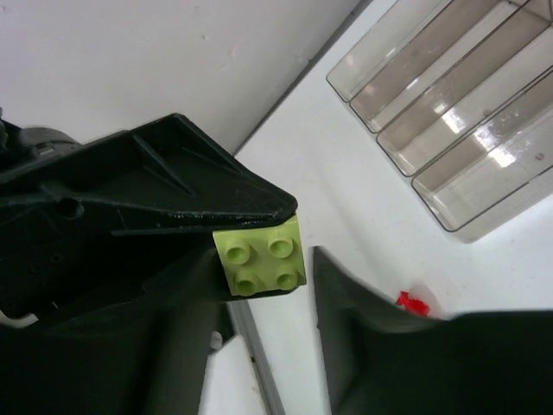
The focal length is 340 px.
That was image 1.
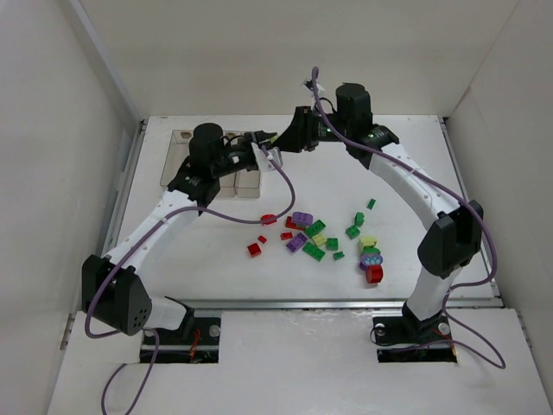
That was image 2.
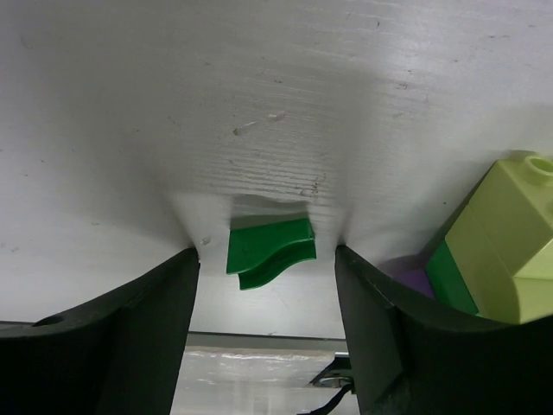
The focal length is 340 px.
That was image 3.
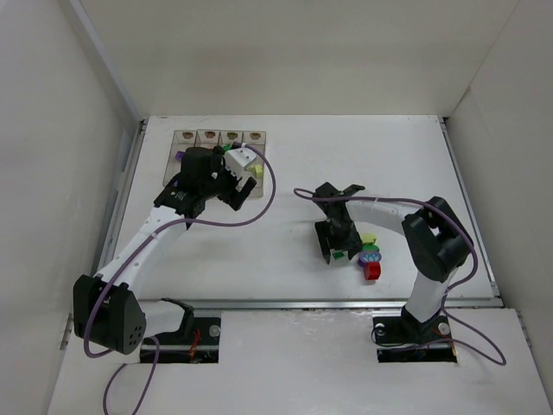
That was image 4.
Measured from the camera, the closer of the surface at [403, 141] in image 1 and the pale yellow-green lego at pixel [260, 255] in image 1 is the pale yellow-green lego at pixel [260, 255] in image 1.
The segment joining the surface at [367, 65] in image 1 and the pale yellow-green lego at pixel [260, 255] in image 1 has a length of 48.6 cm.
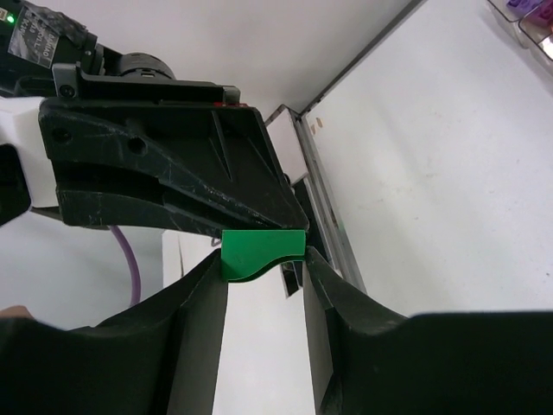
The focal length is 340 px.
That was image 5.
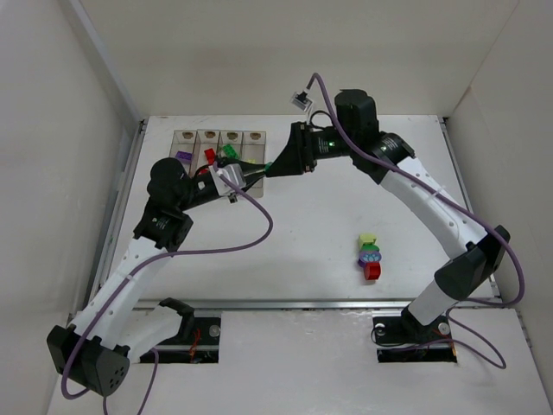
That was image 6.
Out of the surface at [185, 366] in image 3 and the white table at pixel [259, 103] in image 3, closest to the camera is the white table at pixel [259, 103] in image 3.
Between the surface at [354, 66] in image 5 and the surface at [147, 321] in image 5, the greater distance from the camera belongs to the surface at [354, 66] in image 5.
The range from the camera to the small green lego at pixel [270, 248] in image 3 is 12.9 cm.
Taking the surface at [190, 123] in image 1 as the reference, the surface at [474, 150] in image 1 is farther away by 23.9 cm.
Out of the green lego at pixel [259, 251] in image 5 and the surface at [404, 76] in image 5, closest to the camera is the green lego at pixel [259, 251] in image 5.
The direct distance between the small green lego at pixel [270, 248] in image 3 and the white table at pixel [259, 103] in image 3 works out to 5.8 cm.
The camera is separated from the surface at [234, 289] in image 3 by 18.0 cm.
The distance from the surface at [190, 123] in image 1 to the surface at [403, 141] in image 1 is 37.5 cm.
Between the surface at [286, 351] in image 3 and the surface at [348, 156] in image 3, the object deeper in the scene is the surface at [286, 351] in image 3.
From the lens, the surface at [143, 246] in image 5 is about 114.3 cm away.
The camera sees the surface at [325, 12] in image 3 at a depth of 7.2 cm.
